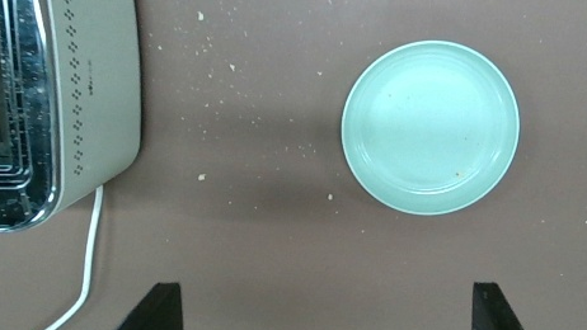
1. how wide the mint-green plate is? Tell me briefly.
Roughly 19.8cm.
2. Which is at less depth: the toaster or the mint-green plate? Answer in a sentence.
The toaster is closer.
